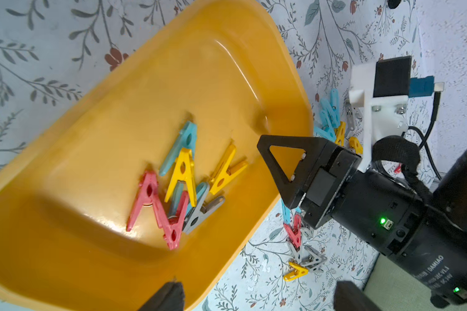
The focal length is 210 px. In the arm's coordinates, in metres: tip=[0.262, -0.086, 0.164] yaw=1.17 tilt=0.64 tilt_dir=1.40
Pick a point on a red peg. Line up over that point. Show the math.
Red peg: at (146, 198)
Where the gripper would land: (177, 187)
Error right in the image: about -0.028 m
Error up in the image: about -0.004 m
Image right, in the arm's axes = (cos(yaw), sin(yaw)) = (cos(1.17), sin(1.17)) = (0.390, 0.921)
Image up, in the arm's axes = (-sin(yaw), cos(yaw)) = (-0.921, 0.390)
Move = error right * image right + error up * image up = -0.028 * (0.390, 0.921) + (-0.004) * (-0.921, 0.390) = (-0.007, -0.027) m
New position = tip + move = (0.262, -0.086) + (-0.007, -0.027) = (0.255, -0.113) m
Distance to move = sqrt((-0.007)^2 + (-0.027)^2) = 0.028 m
Already lined up (within 0.02 m)? 0.028 >= 0.02, so no
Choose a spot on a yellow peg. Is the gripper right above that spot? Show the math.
Yellow peg: at (183, 166)
Where the gripper would land: (177, 187)
Error right in the image: about 0.009 m
Error up in the image: about 0.020 m
Image right, in the arm's axes = (cos(yaw), sin(yaw)) = (cos(1.17), sin(1.17)) = (0.390, 0.921)
Image up, in the arm's axes = (-sin(yaw), cos(yaw)) = (-0.921, 0.390)
Move = error right * image right + error up * image up = 0.009 * (0.390, 0.921) + 0.020 * (-0.921, 0.390) = (-0.015, 0.016) m
New position = tip + move = (0.262, -0.086) + (-0.015, 0.016) = (0.247, -0.070) m
Distance to move = sqrt((-0.015)^2 + 0.016^2) = 0.022 m
Lined up (within 0.02 m)? 0.022 >= 0.02, so no
